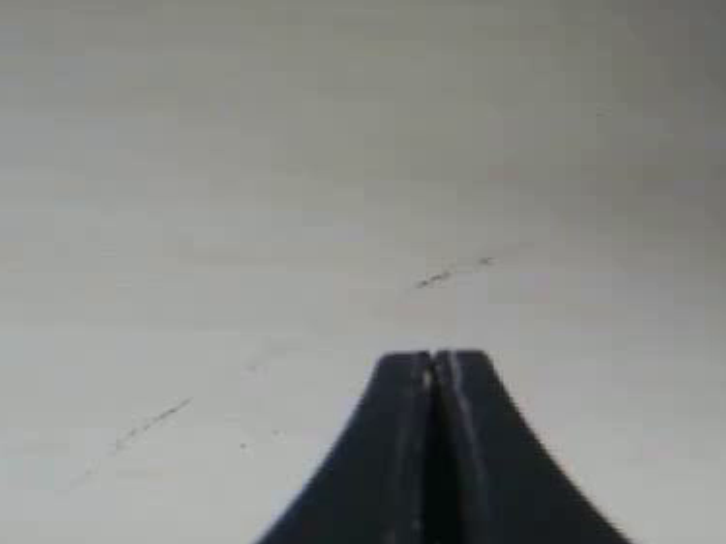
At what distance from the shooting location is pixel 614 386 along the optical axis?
0.337 m

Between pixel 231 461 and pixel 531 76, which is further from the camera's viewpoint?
pixel 531 76

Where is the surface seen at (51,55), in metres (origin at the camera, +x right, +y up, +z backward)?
(-0.170, 0.119, -0.524)

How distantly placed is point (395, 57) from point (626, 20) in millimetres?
143

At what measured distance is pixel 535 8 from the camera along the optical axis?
1.817ft

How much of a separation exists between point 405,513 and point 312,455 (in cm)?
24.3

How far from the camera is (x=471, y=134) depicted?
457mm

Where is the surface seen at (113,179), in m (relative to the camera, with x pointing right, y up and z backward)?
(-0.113, 0.043, -0.438)

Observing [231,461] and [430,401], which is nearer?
[430,401]

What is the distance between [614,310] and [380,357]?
0.093 m

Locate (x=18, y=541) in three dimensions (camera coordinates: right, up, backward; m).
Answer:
(-0.102, -0.079, -0.304)

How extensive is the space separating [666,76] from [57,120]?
313 mm

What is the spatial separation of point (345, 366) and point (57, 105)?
233 mm

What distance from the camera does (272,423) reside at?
33.2cm

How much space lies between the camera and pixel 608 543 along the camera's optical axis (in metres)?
0.077

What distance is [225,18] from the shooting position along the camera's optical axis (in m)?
0.553

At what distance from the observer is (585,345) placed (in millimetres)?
352

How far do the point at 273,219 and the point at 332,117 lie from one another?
0.274ft

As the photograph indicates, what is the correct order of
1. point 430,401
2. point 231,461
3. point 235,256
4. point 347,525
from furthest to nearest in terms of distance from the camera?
point 235,256 > point 231,461 > point 430,401 > point 347,525

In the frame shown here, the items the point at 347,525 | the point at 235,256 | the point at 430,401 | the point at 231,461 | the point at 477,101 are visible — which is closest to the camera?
the point at 347,525

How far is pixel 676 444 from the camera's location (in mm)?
318

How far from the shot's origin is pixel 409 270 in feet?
1.266

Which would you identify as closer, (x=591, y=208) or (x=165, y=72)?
(x=591, y=208)
